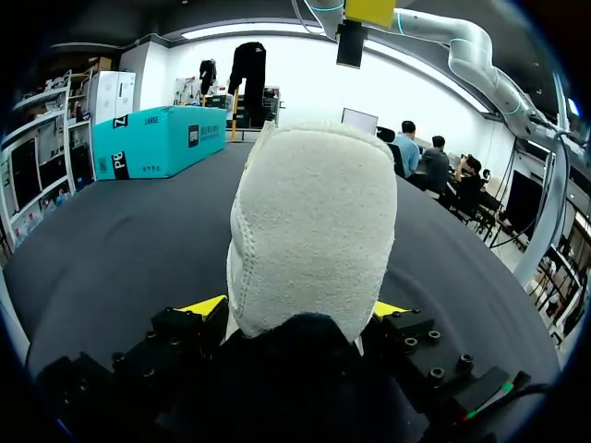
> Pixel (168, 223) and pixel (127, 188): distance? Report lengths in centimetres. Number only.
21.3
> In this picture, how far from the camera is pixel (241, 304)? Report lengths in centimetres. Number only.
7.0
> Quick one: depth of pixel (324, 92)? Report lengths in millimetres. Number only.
2545
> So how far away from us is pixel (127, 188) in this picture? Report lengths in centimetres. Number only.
28.5
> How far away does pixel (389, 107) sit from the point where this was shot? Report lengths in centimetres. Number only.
260.7
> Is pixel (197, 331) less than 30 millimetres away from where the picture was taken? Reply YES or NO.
NO
